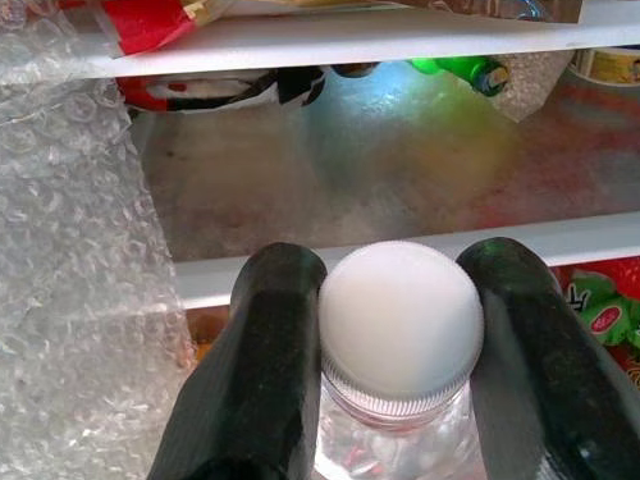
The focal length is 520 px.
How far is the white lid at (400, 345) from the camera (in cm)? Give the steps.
Real size ≈ 2.9 cm
Edge pixels: (400, 242), (400, 416)
Size in pixels = 416 - 242 = 174 px
Distance = focal length × real size / size in pixels = 520 × 2.9 / 174 = 8.7 cm
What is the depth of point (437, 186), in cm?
40.1
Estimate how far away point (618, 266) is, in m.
0.429
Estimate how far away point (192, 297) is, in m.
0.314
